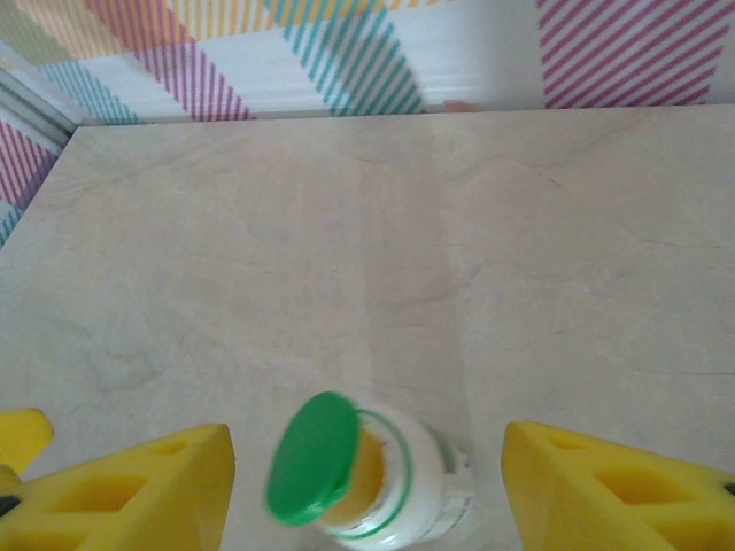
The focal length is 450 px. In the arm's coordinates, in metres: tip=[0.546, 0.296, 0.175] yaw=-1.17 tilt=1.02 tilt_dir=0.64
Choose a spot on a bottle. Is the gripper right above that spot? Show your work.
Bottle: at (402, 488)
Where the gripper would land: (455, 481)
Error right in the picture ≈ -0.011 m
Error up in the picture ≈ -0.004 m
Picture right, in the arm's axes = (cos(yaw), sin(yaw)) = (cos(-1.17), sin(-1.17)) = (0.390, -0.921)
Picture up, in the arm's axes = (-sin(yaw), cos(yaw)) = (0.921, 0.390)
Move = error right * picture right + error up * picture up = -0.011 * (0.390, -0.921) + (-0.004) * (0.921, 0.390) = (-0.008, 0.009) m
Target = tip + move = (0.546, 0.296) + (-0.008, 0.009) = (0.538, 0.305) m
Distance to move = sqrt((-0.008)^2 + 0.009^2) = 0.012 m
Lined up (within 0.02 m)? 0.012 < 0.02, so yes
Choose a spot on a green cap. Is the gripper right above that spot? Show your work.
Green cap: at (312, 456)
Where the gripper would land: (455, 481)
Error right in the picture ≈ -0.032 m
Error up in the picture ≈ 0.005 m
Picture right, in the arm's axes = (cos(yaw), sin(yaw)) = (cos(-1.17), sin(-1.17)) = (0.390, -0.921)
Picture up, in the arm's axes = (-sin(yaw), cos(yaw)) = (0.921, 0.390)
Move = error right * picture right + error up * picture up = -0.032 * (0.390, -0.921) + 0.005 * (0.921, 0.390) = (-0.008, 0.031) m
Target = tip + move = (0.546, 0.296) + (-0.008, 0.031) = (0.538, 0.327) m
Distance to move = sqrt((-0.008)^2 + 0.031^2) = 0.032 m
Lined up (within 0.02 m)? 0.032 >= 0.02, so no
